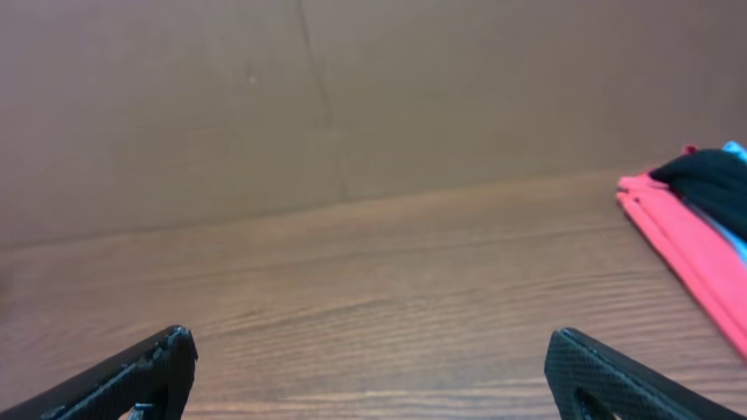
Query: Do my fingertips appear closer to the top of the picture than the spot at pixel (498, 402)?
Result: yes
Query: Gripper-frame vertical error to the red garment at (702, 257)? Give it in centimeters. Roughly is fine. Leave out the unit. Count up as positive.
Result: -13
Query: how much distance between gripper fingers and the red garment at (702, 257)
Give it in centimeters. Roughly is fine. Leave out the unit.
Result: 44
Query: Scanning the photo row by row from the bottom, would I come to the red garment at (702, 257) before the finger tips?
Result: no
